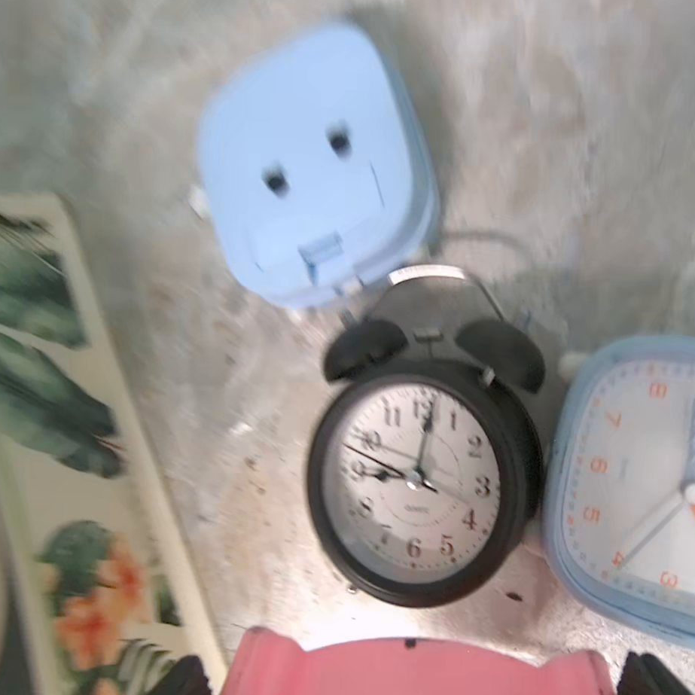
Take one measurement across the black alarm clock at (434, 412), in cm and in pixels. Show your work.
Actual size ~ 12.9 cm
Opposite edges: (403, 606), (458, 269)
Size in pixels = sqrt((458 - 403)**2 + (606 - 269)**2) = 341 px
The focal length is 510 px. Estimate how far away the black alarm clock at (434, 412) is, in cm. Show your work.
Distance = focal length * actual size / size in pixels = 510 * 12.9 / 341 = 19.3 cm
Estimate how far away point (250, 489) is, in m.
0.250
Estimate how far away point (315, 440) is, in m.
0.192
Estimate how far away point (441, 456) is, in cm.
18.4
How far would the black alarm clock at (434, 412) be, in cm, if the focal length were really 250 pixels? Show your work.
Distance = focal length * actual size / size in pixels = 250 * 12.9 / 341 = 9.5 cm
